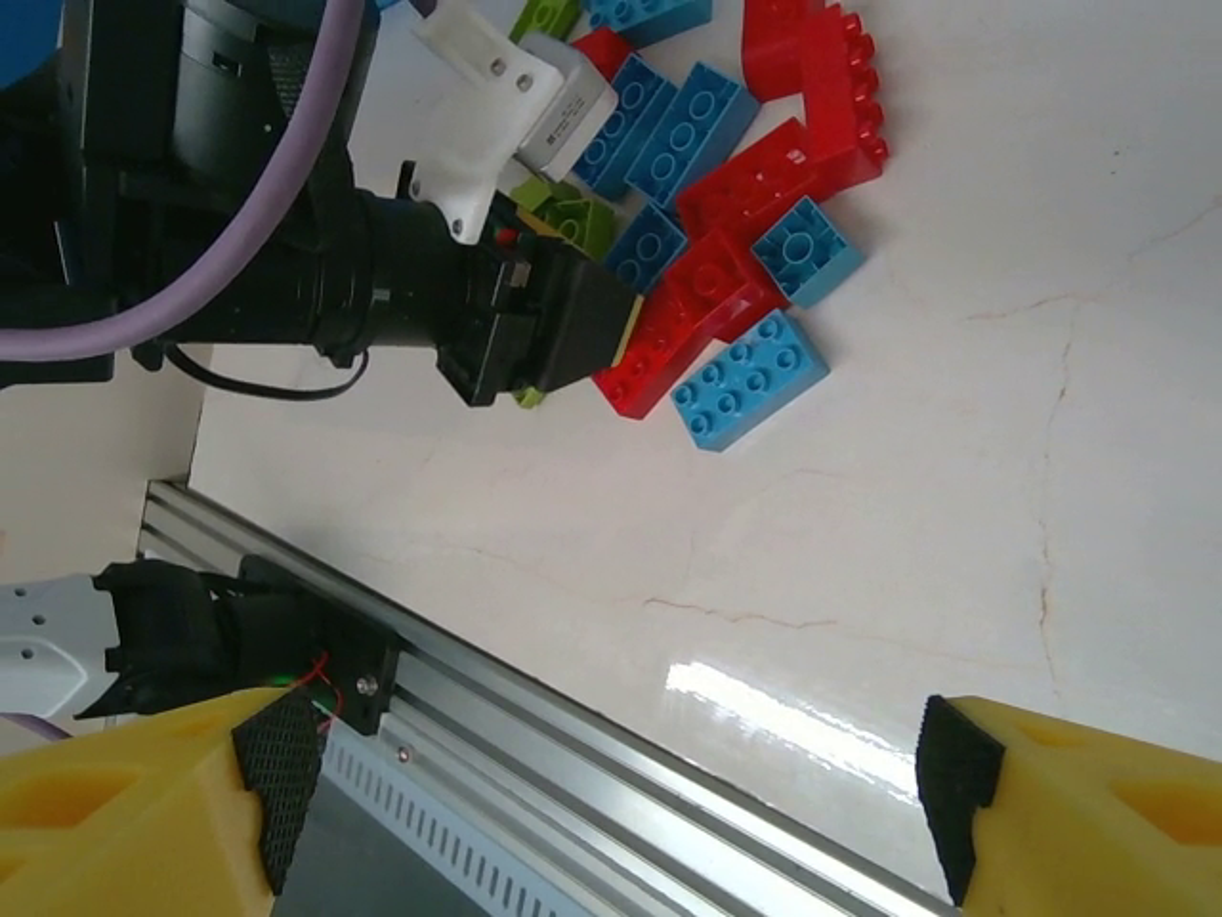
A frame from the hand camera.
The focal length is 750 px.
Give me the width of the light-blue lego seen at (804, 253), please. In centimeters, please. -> 3.0
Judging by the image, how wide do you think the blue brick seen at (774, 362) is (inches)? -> 1.3
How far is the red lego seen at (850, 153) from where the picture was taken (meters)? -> 0.297
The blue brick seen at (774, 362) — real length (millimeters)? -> 64
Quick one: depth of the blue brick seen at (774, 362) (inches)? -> 12.3
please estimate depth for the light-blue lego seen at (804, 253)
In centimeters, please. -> 31.6
